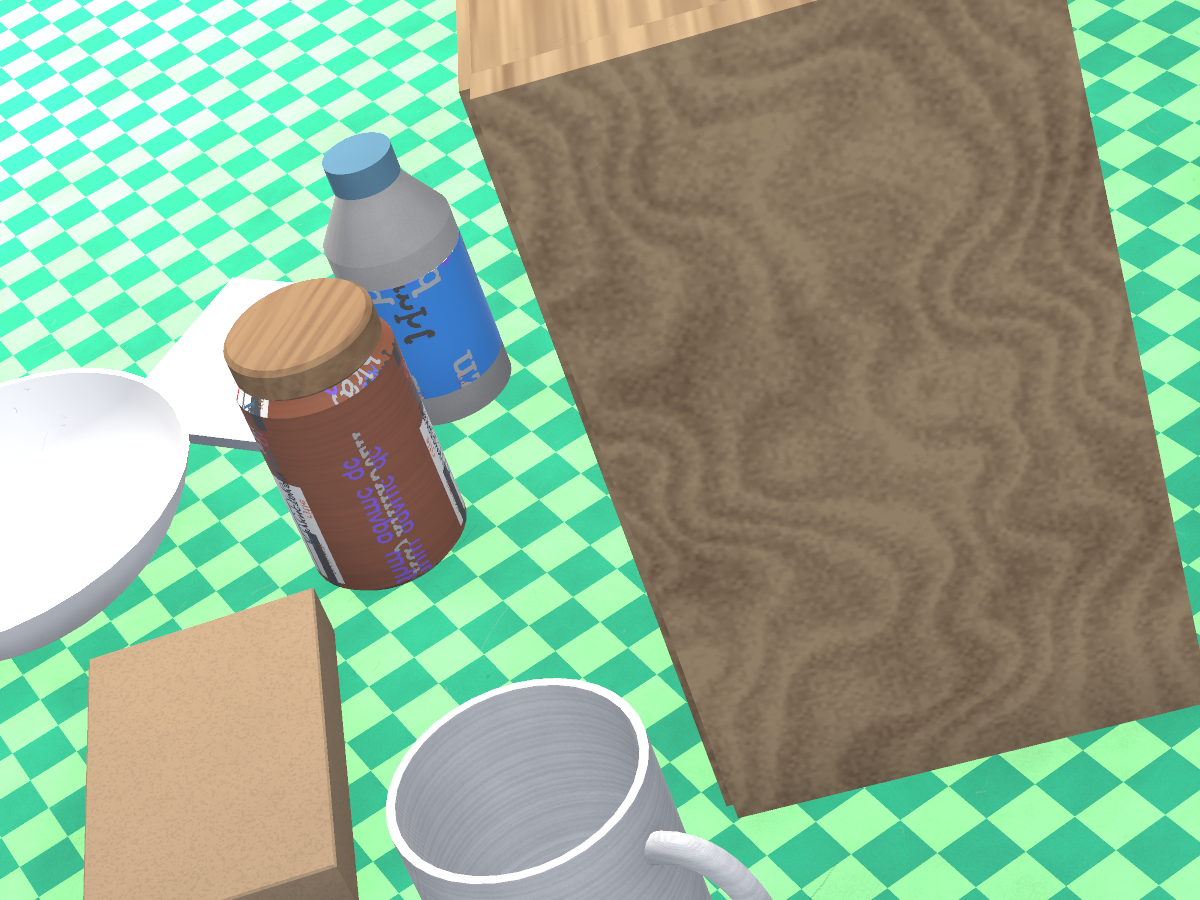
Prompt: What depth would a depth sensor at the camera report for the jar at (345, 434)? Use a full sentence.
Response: Seen from the camera, the jar at (345, 434) lies at a depth of 1020 mm.

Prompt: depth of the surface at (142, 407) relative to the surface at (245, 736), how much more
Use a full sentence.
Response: With the surface at (245, 736) set to zero depth, the surface at (142, 407) sits at 172 mm.

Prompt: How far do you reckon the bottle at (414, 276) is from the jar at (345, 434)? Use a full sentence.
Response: The bottle at (414, 276) and the jar at (345, 434) sit about 110 mm from each other.

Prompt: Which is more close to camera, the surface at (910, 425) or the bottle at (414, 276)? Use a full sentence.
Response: Of the bottle at (414, 276) and the surface at (910, 425), the one nearer the lens is the surface at (910, 425).

